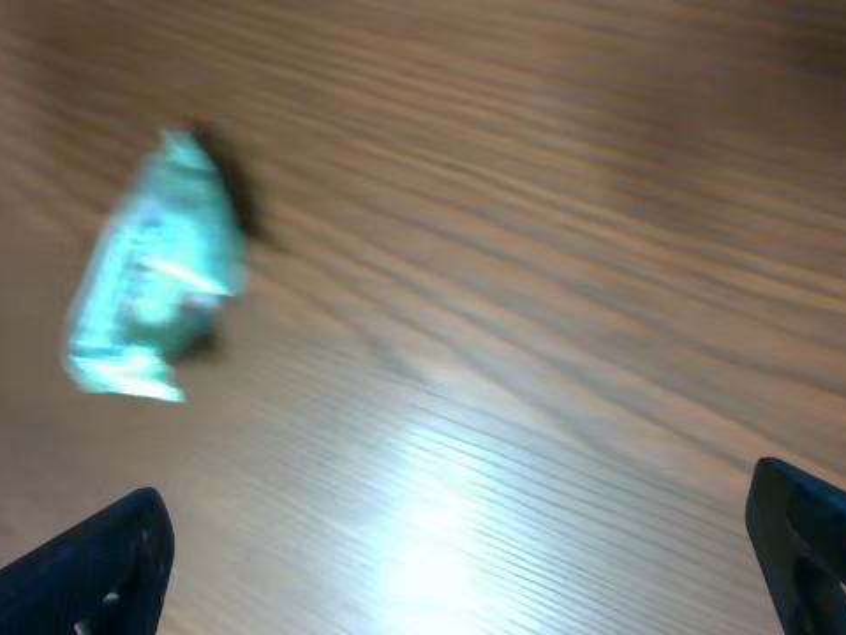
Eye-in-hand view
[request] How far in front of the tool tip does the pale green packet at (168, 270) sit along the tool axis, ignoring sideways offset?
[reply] Around 14.7 centimetres forward.
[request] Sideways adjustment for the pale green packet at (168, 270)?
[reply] Close to 11.3 centimetres left.
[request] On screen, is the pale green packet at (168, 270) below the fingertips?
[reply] No.
